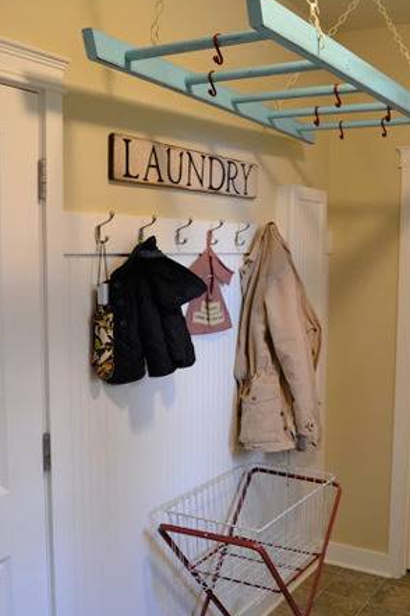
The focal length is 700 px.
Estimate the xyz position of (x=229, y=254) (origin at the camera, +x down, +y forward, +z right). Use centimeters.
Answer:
(-21, 274, 10)

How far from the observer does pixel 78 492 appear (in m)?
2.06

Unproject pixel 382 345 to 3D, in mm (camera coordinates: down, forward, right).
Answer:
(188, 3471, 888)

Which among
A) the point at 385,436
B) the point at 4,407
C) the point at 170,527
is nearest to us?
the point at 4,407

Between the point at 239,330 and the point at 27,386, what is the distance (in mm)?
1153

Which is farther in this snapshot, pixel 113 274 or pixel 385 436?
pixel 385 436

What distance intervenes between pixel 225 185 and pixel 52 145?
3.02 ft

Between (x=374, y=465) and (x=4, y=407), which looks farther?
(x=374, y=465)

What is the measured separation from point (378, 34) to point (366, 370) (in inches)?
64.8

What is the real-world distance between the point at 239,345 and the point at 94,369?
0.90 meters

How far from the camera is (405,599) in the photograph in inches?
128

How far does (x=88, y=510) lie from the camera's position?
82.5 inches

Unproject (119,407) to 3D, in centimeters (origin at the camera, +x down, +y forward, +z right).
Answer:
(31, 219, -27)

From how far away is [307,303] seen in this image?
309 cm

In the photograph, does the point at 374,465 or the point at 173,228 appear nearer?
the point at 173,228

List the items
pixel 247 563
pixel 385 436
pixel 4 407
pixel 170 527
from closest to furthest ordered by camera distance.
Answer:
pixel 4 407, pixel 170 527, pixel 247 563, pixel 385 436

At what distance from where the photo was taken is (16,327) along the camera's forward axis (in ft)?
5.98

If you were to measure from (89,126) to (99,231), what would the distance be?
30cm

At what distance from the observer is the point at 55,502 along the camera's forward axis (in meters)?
1.97

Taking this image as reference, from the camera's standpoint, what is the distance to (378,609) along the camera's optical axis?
3.16 metres

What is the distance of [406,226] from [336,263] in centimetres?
40

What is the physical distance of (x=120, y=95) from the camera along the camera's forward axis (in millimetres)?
2151

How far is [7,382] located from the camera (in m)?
1.81
